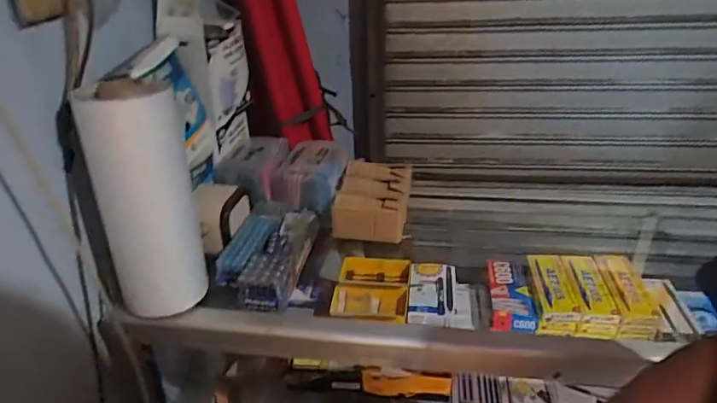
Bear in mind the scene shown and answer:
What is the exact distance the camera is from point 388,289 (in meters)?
0.876

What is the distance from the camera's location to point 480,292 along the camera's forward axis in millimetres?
932

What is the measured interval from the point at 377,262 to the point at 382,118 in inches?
14.17

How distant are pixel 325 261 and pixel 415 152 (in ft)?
1.091

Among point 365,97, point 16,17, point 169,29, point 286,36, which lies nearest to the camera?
point 16,17

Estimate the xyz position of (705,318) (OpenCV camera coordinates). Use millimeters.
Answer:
(576, 195, 836)

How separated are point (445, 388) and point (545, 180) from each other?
64.3cm

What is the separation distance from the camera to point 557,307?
77.8 centimetres

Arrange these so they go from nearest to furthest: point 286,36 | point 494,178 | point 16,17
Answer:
point 16,17
point 286,36
point 494,178

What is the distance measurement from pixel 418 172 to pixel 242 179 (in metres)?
0.582

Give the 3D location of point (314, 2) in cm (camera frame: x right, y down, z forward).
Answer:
(-8.2, -37.0, 93.6)

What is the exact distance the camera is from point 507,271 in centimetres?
88.2

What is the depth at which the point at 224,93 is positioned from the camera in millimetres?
737

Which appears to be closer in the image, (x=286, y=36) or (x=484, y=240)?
(x=286, y=36)

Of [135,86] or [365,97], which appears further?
[365,97]

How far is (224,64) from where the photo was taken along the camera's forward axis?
0.716 metres

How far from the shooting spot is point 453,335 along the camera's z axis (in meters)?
0.569

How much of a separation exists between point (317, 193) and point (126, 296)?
0.283 m

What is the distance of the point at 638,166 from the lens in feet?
3.710

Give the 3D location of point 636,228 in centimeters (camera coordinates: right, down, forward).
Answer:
(66.5, 6.4, 120.7)

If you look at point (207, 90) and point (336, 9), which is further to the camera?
point (336, 9)

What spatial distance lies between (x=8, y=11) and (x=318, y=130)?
0.588 metres

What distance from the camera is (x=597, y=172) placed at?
1.160 meters
